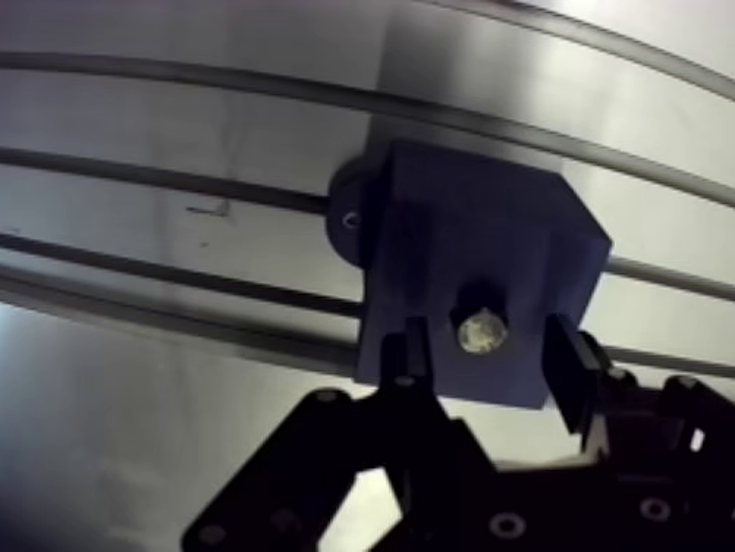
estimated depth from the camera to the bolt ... 179 millimeters
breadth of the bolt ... 16 millimeters
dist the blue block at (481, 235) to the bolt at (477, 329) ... 30 millimeters
